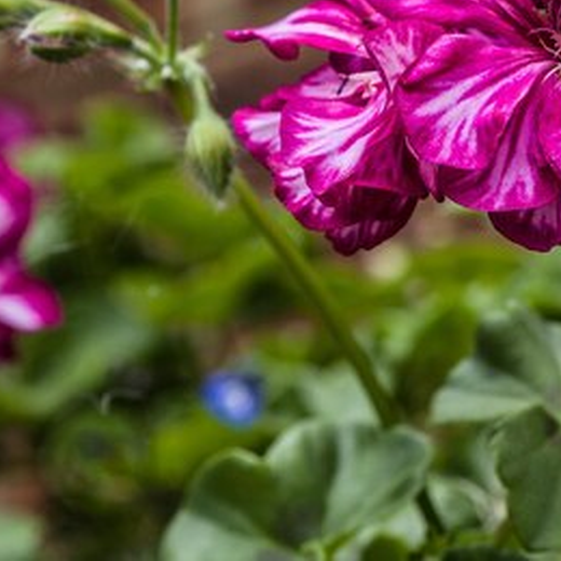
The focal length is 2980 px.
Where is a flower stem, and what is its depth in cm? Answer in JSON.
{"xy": [318, 300], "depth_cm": 43.2}
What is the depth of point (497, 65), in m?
0.361
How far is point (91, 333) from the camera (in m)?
0.646
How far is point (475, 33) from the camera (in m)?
0.365
